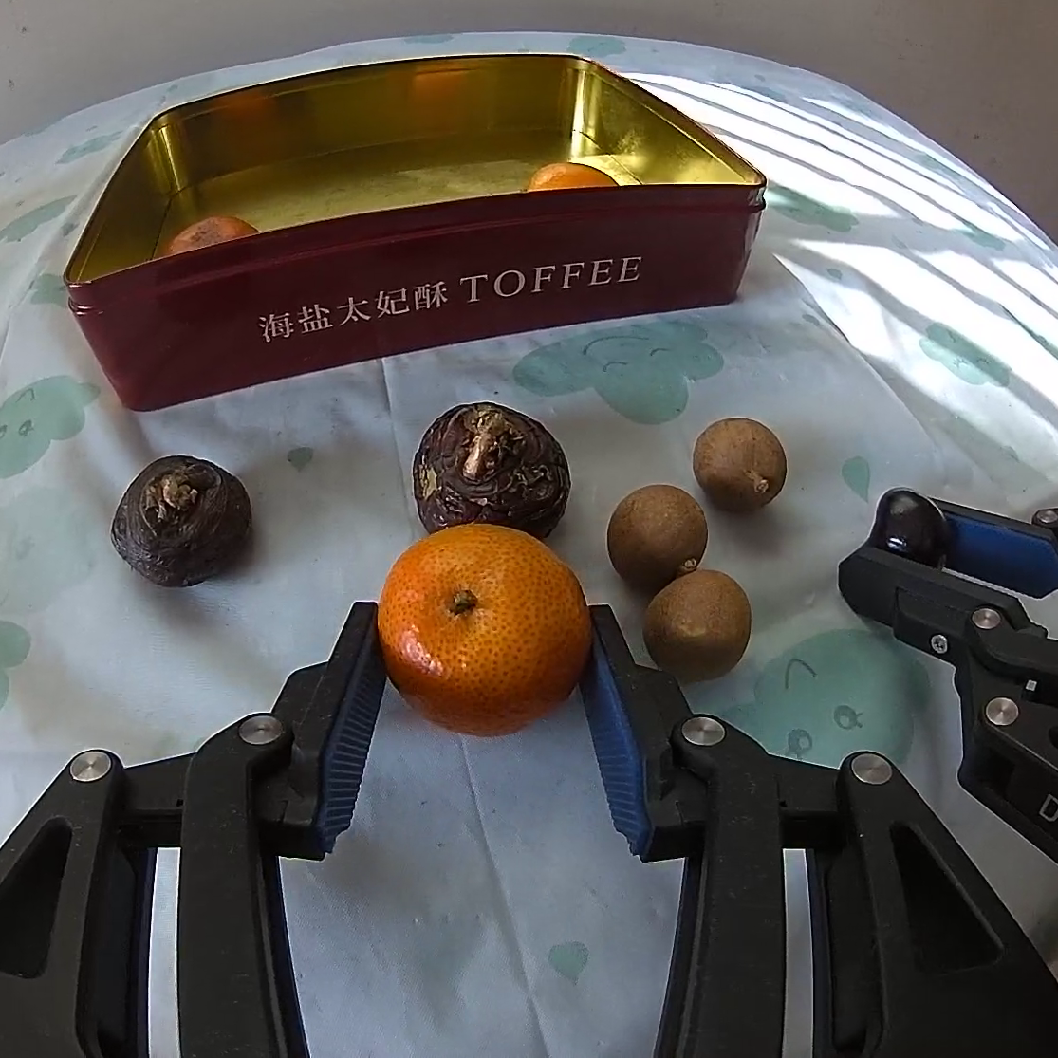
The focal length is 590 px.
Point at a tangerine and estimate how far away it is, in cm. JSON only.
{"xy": [484, 642], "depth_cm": 9.5}
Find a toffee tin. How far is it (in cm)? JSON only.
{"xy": [437, 298], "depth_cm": 17.0}
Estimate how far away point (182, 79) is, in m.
0.42
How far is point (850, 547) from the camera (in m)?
0.14
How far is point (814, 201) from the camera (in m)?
0.27
